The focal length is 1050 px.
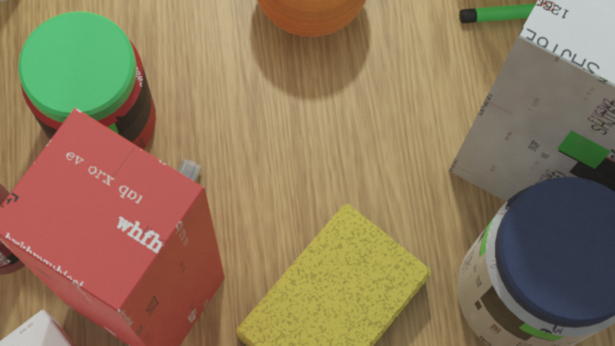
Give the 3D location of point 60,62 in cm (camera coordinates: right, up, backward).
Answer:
(-13.6, 6.1, -57.9)

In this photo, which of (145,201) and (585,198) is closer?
(145,201)

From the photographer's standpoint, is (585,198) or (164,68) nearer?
(585,198)

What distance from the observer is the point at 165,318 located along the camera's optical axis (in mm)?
538

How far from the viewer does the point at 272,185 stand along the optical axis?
2.163ft

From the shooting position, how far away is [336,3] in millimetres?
639

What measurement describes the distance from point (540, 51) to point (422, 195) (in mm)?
200

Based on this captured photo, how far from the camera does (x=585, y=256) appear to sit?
0.532 m

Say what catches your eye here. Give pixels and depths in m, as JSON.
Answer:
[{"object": "sponge", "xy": [338, 289], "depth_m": 0.614}, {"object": "jar", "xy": [543, 267], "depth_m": 0.530}, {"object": "box", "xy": [115, 234], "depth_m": 0.450}]

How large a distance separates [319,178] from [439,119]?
8.7 cm

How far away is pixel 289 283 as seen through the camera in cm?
61.5

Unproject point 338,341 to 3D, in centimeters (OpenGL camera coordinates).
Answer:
(1.8, -9.7, -60.5)

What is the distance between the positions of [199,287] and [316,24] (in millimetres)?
181

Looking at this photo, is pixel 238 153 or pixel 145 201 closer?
pixel 145 201

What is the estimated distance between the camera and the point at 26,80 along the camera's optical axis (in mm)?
575

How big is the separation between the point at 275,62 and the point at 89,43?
143 millimetres

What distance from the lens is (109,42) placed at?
0.583 meters

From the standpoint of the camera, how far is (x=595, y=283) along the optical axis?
20.78 inches
